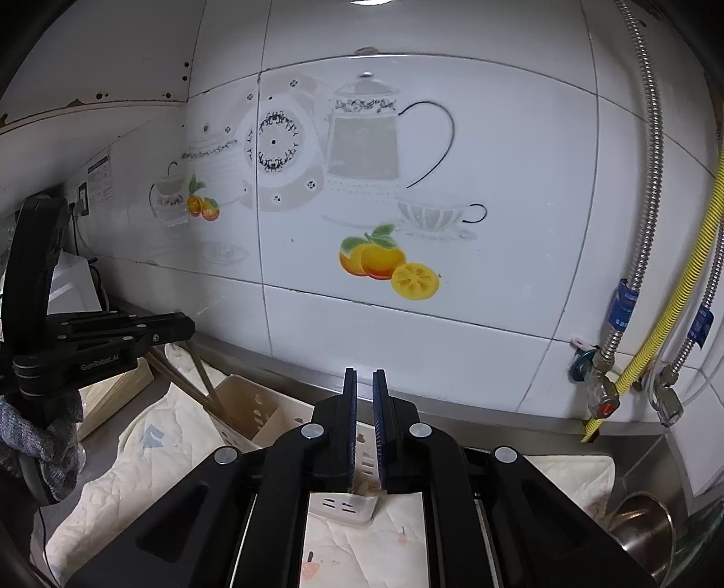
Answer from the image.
Let me know the depth of pixel 461,106. Measure in inches. Leave out the unit.
6.9

Are the camera and pixel 379,73 separated by more than 5 inches? (Y/N)
Y.

Pixel 452,274 is how far from the camera (inches)? Leave out the unit.
9.7

camera to pixel 288,356 distance pls
Measure in inches. Leave out the unit.
14.2

So how much further back is pixel 389,354 than pixel 433,212, then (inches)? Leave out the unit.
3.2

How far from the camera would you say pixel 250,82 is (inches)? Leave out the unit.
8.2

